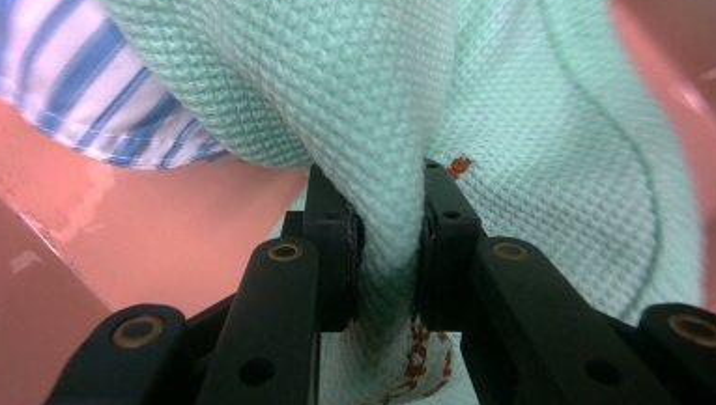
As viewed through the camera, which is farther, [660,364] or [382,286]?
[382,286]

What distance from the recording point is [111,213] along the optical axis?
13.2 cm

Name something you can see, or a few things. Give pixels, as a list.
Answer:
- blue-and-white striped cloth (53,56)

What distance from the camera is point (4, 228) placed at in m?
0.130

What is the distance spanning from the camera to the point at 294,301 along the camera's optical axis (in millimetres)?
63

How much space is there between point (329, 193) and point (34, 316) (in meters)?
0.113

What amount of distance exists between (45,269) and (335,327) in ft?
0.363

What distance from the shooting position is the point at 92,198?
0.429ft

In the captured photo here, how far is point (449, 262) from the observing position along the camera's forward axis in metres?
0.083

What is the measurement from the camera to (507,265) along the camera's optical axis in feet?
0.238

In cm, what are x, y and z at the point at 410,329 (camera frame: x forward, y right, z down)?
(9.3, 1.2, 2.9)

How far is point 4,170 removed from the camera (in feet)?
0.428

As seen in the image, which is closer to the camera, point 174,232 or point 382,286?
point 382,286

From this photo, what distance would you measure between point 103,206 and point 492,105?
0.128 metres

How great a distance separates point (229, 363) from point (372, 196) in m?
0.042

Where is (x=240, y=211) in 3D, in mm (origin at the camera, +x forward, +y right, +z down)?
(131, -38, 3)

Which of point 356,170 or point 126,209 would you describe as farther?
point 126,209

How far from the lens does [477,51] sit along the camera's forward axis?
0.118 metres
